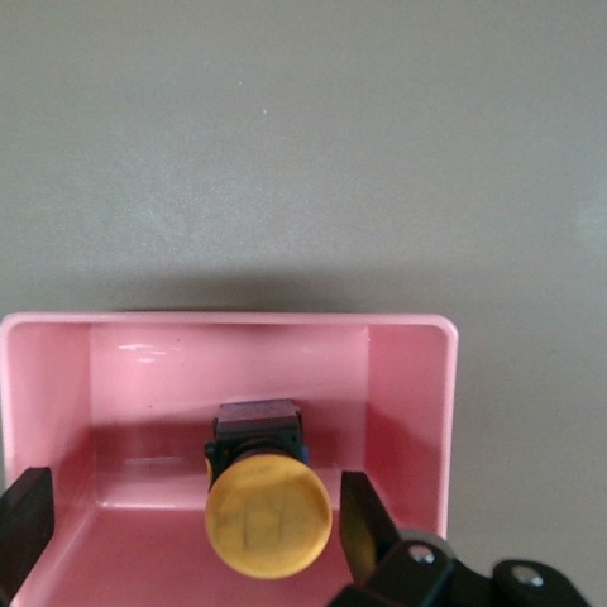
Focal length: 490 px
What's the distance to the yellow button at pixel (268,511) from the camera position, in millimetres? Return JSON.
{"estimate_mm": 146}

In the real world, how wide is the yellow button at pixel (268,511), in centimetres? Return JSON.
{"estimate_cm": 3.8}

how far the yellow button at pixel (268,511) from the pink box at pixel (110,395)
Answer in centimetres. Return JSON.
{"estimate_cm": 10.8}

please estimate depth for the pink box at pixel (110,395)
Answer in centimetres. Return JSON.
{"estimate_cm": 22.7}

